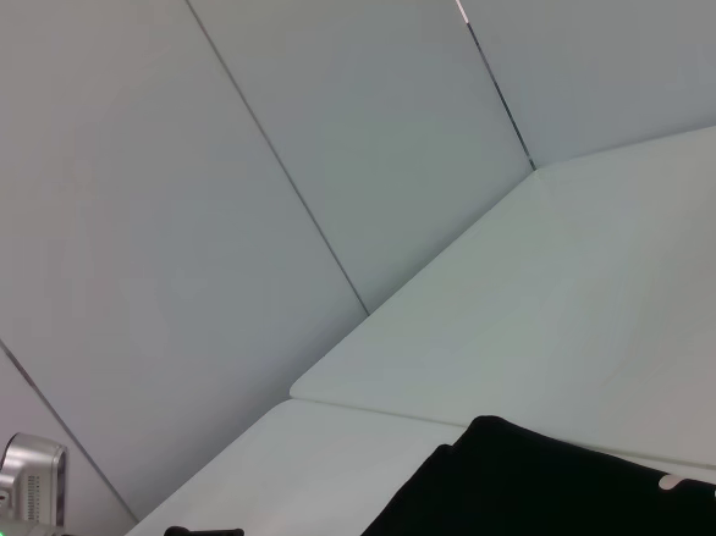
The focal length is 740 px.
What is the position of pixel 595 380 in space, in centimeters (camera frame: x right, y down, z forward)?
(19.3, 9.1, 60.2)

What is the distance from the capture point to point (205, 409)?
916mm

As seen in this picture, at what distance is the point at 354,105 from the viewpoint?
100.4 centimetres

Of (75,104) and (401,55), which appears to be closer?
(75,104)

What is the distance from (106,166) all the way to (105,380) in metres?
0.242

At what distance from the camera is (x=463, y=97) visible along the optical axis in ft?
3.603

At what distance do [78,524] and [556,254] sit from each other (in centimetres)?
62.1

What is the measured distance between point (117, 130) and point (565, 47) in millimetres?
594

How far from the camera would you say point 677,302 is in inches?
25.27

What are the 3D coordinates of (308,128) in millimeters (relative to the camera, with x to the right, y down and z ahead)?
(-65, -183, 970)

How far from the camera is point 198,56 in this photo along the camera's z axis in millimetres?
889

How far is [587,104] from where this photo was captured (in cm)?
104.1

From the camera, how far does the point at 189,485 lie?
0.827m

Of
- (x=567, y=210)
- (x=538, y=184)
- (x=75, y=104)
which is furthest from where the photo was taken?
(x=538, y=184)

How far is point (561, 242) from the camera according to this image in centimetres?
88.0

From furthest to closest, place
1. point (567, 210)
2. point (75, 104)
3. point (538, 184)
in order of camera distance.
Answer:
point (538, 184)
point (567, 210)
point (75, 104)

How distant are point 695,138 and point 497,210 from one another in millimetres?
285

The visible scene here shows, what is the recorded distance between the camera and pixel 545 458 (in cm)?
54.4

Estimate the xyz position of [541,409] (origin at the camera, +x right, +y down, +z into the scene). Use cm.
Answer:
(15.0, 11.6, 60.5)

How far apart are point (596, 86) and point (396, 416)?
1.874 ft

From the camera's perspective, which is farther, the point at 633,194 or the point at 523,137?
the point at 523,137

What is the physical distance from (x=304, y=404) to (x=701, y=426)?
0.467 meters

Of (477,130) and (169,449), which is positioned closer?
(169,449)
